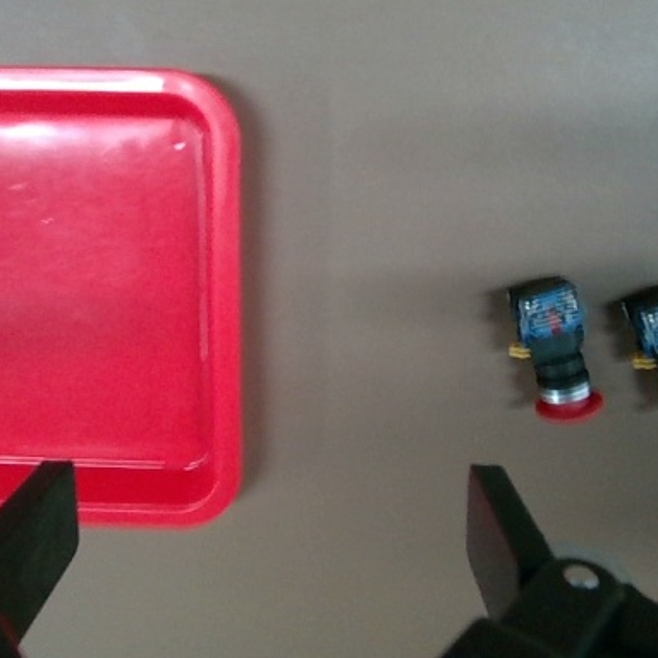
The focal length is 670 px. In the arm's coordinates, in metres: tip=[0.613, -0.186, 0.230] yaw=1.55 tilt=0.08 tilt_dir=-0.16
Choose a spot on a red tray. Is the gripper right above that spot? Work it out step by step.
Red tray: pixel (2, 253)
Where the gripper would land: (301, 293)
Offset right in the picture ≈ -0.176 m
Offset up in the picture ≈ 0.028 m
Picture right, in the arm's axes = (cos(yaw), sin(yaw)) = (cos(1.55), sin(1.55)) = (0.021, 1.000)
Picture up, in the arm's axes = (-sin(yaw), cos(yaw)) = (-1.000, 0.021)
Move = offset right × picture right + offset up × picture up = -0.176 × (0.021, 1.000) + 0.028 × (-1.000, 0.021) = (-0.032, -0.175) m
New position = tip + move = (0.613, -0.186) + (-0.032, -0.175) = (0.581, -0.361) m
Distance to move = √((-0.032)² + (-0.175)²) = 0.178 m
Lined up (within 0.02 m)? 0.178 ≥ 0.02, so no
